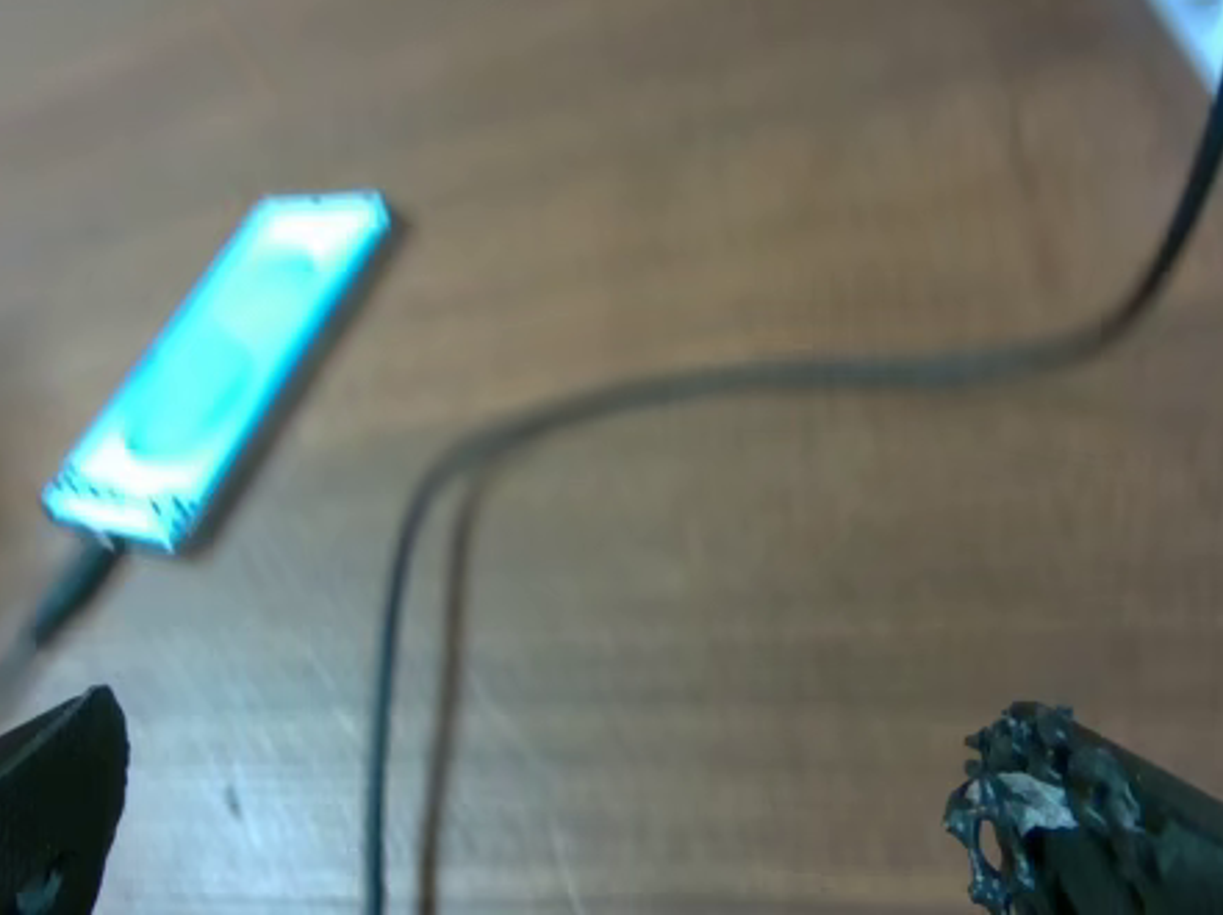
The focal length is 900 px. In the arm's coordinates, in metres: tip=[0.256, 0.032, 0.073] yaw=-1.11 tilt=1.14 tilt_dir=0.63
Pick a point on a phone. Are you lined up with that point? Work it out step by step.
Phone: at (209, 392)
Spot straight below the gripper: (719, 905)
Offset right in the picture ≈ -0.151 m
Offset up in the picture ≈ 0.155 m
Picture right, in the arm's axes = (cos(yaw), sin(yaw)) = (cos(-1.11), sin(-1.11)) = (0.445, -0.896)
Picture up, in the arm's axes = (-sin(yaw), cos(yaw)) = (0.896, 0.445)
Move = offset right * picture right + offset up * picture up = -0.151 * (0.445, -0.896) + 0.155 * (0.896, 0.445) = (0.072, 0.204) m
New position = tip + move = (0.256, 0.032) + (0.072, 0.204) = (0.328, 0.236) m
Distance to move = sqrt(0.072^2 + 0.204^2) = 0.216 m
Lined up (within 0.02 m)? 0.216 >= 0.02, so no
